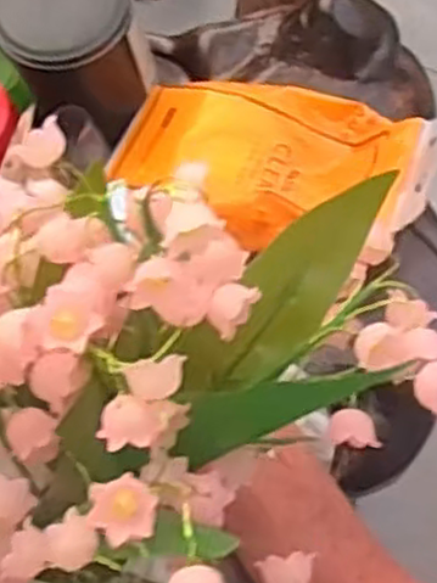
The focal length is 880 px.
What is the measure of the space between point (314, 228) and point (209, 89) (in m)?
0.61

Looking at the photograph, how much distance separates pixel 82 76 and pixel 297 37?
223mm

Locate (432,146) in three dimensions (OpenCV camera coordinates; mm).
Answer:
(184, -125, 740)

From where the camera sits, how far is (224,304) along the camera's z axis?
249mm

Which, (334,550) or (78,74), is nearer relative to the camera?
(334,550)

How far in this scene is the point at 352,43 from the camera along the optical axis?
34.96 inches

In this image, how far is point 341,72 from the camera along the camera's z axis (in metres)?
0.89

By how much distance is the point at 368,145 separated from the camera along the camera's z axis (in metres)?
0.81

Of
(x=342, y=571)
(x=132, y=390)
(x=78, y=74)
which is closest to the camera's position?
(x=132, y=390)

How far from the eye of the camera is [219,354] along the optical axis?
29.0 cm

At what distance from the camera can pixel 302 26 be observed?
0.89 metres

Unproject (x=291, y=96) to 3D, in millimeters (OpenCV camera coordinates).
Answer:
(72, -188, 844)

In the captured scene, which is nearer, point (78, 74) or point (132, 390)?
point (132, 390)

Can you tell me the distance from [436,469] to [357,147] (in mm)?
749

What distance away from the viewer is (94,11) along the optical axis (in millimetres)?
800

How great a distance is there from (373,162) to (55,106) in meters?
0.31

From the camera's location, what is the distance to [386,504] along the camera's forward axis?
54.01 inches

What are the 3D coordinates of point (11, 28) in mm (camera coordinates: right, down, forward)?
(-187, -240, 820)

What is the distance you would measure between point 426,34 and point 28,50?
1.03m

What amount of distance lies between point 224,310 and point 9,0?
66.2 centimetres

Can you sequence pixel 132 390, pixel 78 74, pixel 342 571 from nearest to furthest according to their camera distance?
pixel 132 390 → pixel 342 571 → pixel 78 74

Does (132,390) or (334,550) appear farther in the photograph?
(334,550)

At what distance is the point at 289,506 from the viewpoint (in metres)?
0.35
